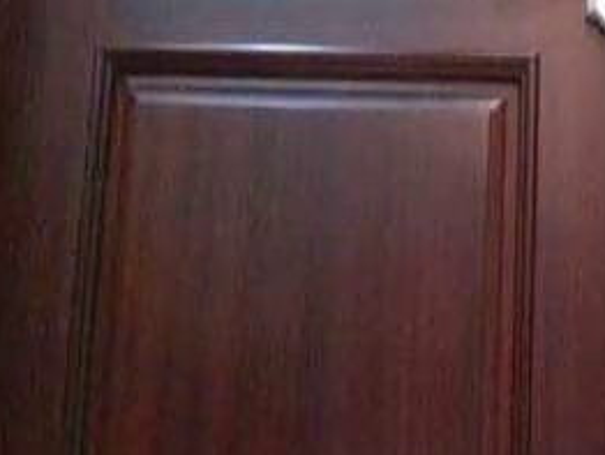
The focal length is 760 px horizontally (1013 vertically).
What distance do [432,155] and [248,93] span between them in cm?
19.5

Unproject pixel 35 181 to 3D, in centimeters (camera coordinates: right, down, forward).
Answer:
(-25.6, -3.3, 84.0)

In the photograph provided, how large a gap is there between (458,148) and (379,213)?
9.1cm

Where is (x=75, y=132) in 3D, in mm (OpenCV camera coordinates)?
(-219, -70, 838)

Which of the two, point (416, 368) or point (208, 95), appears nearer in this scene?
point (416, 368)

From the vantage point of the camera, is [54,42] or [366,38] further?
[54,42]

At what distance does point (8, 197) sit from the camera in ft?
2.768

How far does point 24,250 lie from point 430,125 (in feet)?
1.358

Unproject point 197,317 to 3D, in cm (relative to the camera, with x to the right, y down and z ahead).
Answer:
(-9.5, 6.6, 77.6)

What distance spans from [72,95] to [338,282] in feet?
1.028

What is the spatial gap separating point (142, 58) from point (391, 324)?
1.089ft

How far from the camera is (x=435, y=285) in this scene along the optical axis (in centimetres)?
71.8

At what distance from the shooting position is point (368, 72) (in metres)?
0.769

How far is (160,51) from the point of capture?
830 mm

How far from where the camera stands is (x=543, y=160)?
0.708 metres

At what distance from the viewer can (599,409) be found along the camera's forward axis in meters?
0.656

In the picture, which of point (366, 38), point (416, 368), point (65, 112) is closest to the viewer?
point (416, 368)

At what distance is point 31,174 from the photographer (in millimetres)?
842

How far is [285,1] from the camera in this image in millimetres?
805

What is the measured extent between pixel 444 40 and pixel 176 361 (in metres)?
0.353

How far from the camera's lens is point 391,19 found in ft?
2.533

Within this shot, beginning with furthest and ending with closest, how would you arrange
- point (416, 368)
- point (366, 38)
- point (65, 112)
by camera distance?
point (65, 112)
point (366, 38)
point (416, 368)
